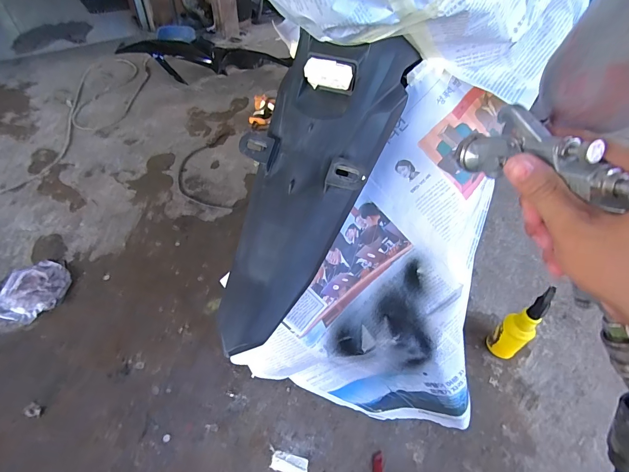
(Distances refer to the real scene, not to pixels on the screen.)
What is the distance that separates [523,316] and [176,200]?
3.994 ft

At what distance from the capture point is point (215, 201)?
1.332 meters

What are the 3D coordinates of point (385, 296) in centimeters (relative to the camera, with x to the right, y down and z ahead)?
(11.4, 9.8, 53.6)

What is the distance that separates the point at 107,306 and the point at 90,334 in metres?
0.088

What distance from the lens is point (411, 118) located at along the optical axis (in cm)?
48.0

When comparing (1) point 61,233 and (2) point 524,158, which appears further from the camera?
(1) point 61,233

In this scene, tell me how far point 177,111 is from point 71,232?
38.29 inches

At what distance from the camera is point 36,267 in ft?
3.480

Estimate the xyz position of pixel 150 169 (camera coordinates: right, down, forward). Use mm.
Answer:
(-715, -291, 1458)

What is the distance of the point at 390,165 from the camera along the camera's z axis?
0.506 metres

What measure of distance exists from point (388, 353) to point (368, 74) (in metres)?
0.418

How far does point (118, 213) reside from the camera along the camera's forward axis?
1.259m

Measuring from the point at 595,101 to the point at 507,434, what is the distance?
2.797 feet

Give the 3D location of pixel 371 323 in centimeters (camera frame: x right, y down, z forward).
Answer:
(9.2, 14.0, 53.7)

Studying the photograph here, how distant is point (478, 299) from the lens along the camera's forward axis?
1.065 meters

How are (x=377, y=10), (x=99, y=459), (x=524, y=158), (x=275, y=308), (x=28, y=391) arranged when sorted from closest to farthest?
(x=524, y=158), (x=377, y=10), (x=275, y=308), (x=99, y=459), (x=28, y=391)

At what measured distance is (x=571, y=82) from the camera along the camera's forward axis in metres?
0.214

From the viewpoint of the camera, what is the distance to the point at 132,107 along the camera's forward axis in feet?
6.205

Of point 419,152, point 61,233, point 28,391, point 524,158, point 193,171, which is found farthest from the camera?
point 193,171

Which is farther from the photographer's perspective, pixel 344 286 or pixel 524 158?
pixel 344 286

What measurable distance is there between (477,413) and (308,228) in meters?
0.733

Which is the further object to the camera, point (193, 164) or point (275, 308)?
point (193, 164)

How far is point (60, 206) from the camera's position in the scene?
1.277 metres
